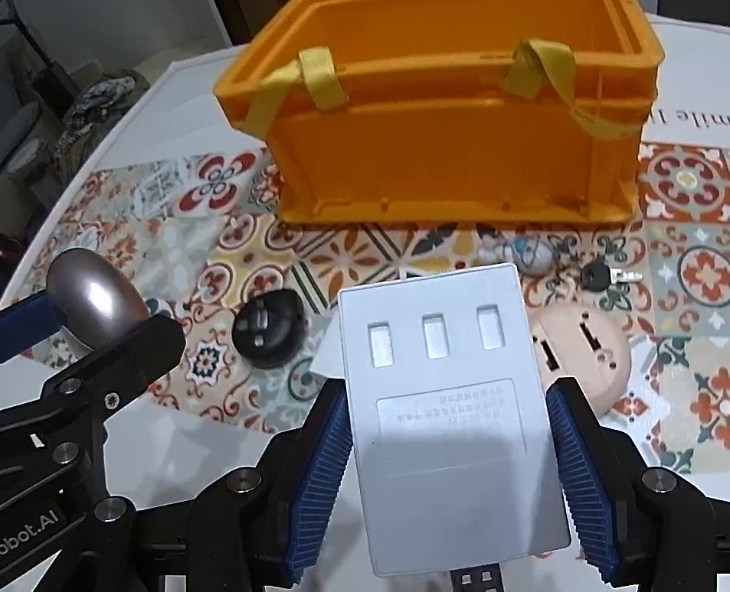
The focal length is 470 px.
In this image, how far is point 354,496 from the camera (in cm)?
26.7

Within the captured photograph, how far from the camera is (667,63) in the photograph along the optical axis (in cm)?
40.9

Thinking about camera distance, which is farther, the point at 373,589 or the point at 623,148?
the point at 623,148

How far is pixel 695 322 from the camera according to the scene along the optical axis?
255 millimetres

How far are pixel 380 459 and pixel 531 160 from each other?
0.819 feet

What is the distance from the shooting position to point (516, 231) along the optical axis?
1.111ft

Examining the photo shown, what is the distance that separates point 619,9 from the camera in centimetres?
25.1

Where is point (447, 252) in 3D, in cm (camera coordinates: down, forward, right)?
(-3.3, 34.5, 6.1)

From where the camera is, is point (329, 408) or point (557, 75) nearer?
point (329, 408)

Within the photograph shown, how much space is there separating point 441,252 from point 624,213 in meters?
0.139

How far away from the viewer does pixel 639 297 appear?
27.8cm

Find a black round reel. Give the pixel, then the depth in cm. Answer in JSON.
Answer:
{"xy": [271, 330], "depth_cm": 31.9}

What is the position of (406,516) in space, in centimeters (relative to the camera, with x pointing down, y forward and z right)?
(5.0, 10.0, 0.8)

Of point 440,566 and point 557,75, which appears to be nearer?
point 440,566

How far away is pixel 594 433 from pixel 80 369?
0.430 ft

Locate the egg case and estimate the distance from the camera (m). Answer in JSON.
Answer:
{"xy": [95, 300], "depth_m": 0.137}

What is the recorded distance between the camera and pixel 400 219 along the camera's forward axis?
0.356 metres

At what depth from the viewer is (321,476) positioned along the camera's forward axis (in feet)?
0.296

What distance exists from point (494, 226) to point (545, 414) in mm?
265

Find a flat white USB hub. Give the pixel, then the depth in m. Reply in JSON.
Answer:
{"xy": [447, 418], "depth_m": 0.106}
